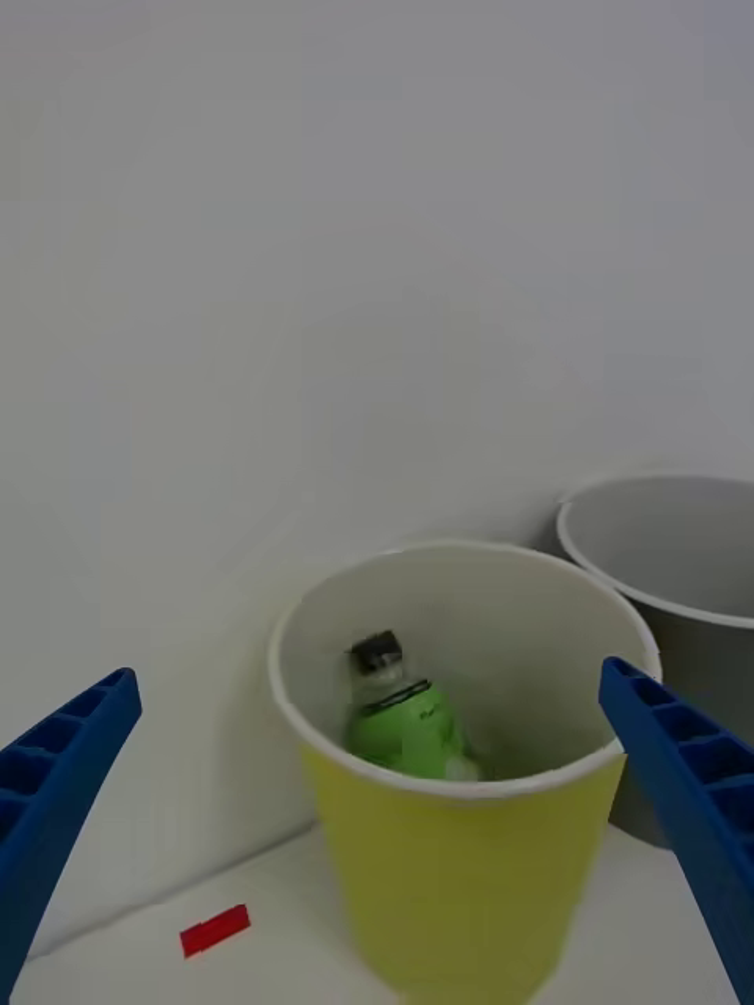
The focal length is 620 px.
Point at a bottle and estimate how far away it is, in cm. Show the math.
Pixel: (391, 716)
Opposite edges: (346, 744), (445, 698)
Apparent size = √((445 - 346)² + (744 - 698)²) = 109 px
Physical size ≈ 7.7 cm
Distance from the camera = focal length · physical size / apparent size = 620 · 7.7 / 109 = 43.8 cm
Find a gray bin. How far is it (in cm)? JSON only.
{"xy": [690, 559], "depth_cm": 51.6}
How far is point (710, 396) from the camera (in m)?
0.52
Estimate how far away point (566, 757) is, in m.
0.40
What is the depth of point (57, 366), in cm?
30.0
